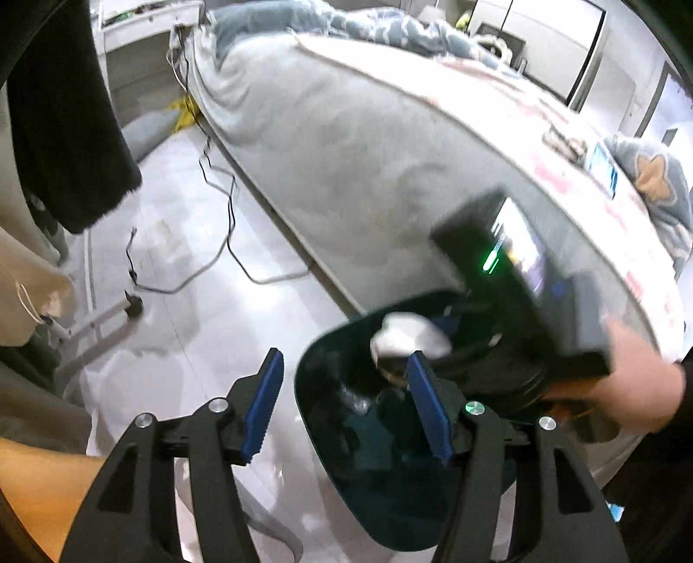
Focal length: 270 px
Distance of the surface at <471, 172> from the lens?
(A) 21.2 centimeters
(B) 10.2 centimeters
A
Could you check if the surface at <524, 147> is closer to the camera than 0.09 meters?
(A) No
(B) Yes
A
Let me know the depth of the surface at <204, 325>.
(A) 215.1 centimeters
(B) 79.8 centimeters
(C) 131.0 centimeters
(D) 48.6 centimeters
D
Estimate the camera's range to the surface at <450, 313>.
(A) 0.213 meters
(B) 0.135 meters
A
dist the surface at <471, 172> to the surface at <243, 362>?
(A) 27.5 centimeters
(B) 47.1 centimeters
B
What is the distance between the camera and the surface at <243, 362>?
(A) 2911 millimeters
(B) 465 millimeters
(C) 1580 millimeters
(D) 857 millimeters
B
